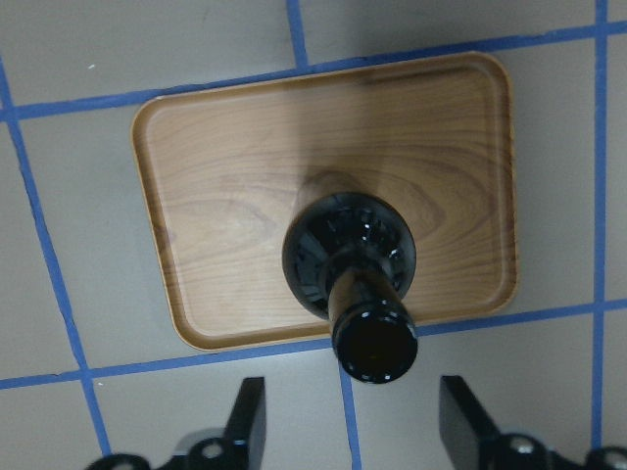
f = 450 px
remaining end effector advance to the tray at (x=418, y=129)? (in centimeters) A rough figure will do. 23cm
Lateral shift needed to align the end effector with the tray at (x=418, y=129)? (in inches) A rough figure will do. 3in to the right
